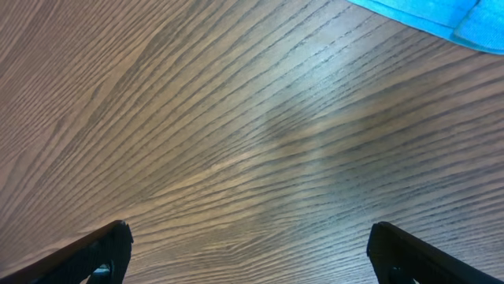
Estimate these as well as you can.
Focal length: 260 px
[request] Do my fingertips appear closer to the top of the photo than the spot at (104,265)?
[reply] yes
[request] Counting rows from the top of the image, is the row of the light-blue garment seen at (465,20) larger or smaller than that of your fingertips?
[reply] smaller
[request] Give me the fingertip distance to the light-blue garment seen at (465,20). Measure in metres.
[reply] 0.153 m
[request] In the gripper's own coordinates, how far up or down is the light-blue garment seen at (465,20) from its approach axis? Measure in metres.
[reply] up: 0.073 m
